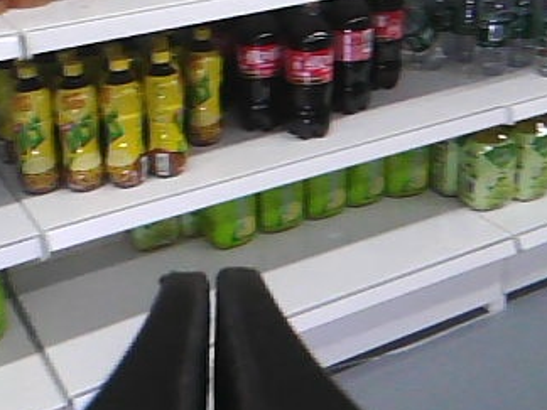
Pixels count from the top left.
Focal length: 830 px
the depth at pixel (159, 139)? In meters, please. approx. 1.30 meters
Estimate how far from the lens pixel (301, 269) is. In meters, please. approx. 1.58 meters
How far is pixel (34, 382) to pixel (346, 361)? In meters, please. approx. 0.58 meters
In the actual world, pixel (529, 404) is how far from pixel (159, 139)? In meters, please. approx. 0.78 meters
What distance is pixel (10, 319) from the camera at? In meters, please. approx. 1.43 meters
Which one is closer to the lens, pixel (34, 382) or pixel (370, 162), in this image? pixel (34, 382)
